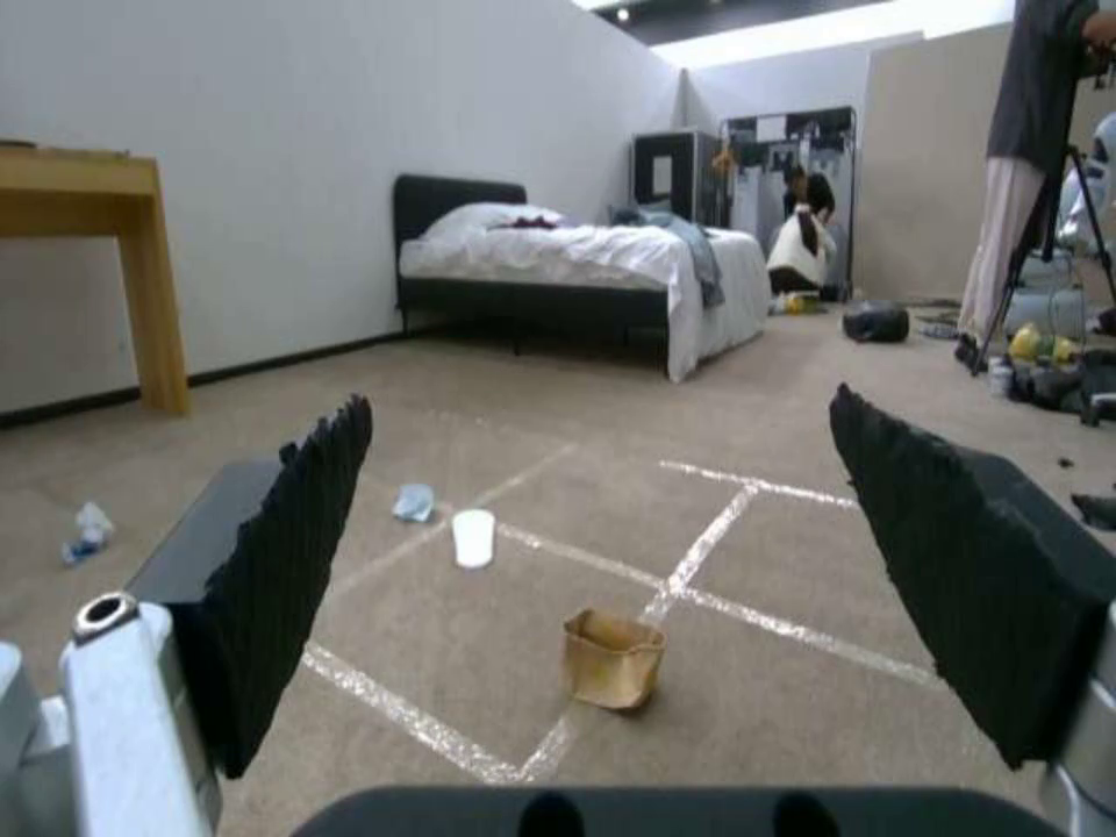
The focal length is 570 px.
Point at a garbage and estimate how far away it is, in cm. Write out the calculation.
Position in the image: (614, 655)
Edge pixels: (565, 649), (657, 675)
Span in pixels = sqrt((657 - 565)^2 + (675 - 649)^2) = 96 px
True span: about 15.3 cm
Distance from the camera = focal length * true span / span in pixels = 570 * 15.3 / 96 = 90.8 cm
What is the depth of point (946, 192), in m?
5.215
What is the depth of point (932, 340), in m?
3.638
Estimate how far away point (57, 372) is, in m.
2.389
